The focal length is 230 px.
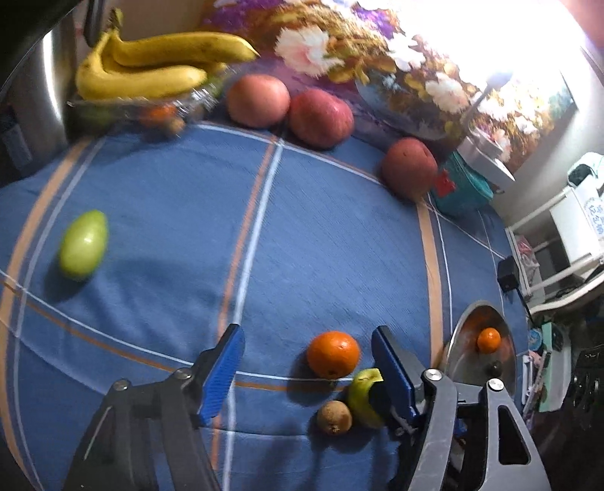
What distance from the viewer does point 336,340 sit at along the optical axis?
0.144m

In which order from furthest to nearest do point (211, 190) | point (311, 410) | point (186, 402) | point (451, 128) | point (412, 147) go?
point (451, 128) → point (412, 147) → point (211, 190) → point (311, 410) → point (186, 402)

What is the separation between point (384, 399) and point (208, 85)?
289mm

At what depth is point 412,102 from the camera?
0.243 m

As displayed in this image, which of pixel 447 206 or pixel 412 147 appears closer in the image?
pixel 412 147

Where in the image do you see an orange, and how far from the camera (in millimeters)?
(332, 353), 139 millimeters

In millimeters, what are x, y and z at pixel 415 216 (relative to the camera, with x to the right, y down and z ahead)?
(144, -65, 275)

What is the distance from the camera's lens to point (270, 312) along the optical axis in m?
0.164

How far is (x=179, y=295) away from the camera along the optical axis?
0.469ft

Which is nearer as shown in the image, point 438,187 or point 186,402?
point 186,402

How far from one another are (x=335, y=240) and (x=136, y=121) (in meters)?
0.261

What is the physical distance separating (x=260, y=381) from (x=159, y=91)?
0.262m

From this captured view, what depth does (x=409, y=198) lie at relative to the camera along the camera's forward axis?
0.274m

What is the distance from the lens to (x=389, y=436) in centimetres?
15.6

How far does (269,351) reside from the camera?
153 mm

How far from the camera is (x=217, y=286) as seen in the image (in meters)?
0.157

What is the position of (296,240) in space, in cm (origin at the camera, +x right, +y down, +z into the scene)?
(-0.8, -2.1, 19.5)

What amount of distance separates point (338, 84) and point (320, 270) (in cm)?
24.8
